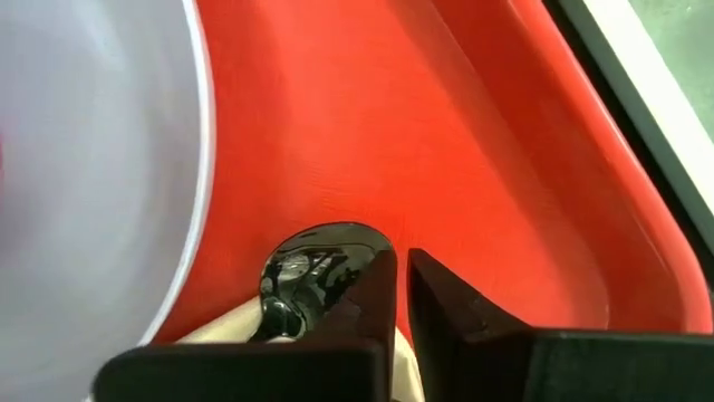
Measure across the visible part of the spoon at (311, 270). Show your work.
True span ≈ 5.0 cm
Endpoints: (261, 321), (359, 223)
Span in pixels = √((359 - 261)² + (321 - 223)²) = 139 px
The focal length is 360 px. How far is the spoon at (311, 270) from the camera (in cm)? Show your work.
Distance = focal length · true span / span in pixels = 360 · 5.0 / 139 = 12.9 cm
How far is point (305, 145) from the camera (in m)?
0.14
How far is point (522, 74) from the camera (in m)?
0.12
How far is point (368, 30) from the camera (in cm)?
13.4
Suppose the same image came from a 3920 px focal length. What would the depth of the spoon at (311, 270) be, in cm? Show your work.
Distance = focal length · true span / span in pixels = 3920 · 5.0 / 139 = 141.0 cm
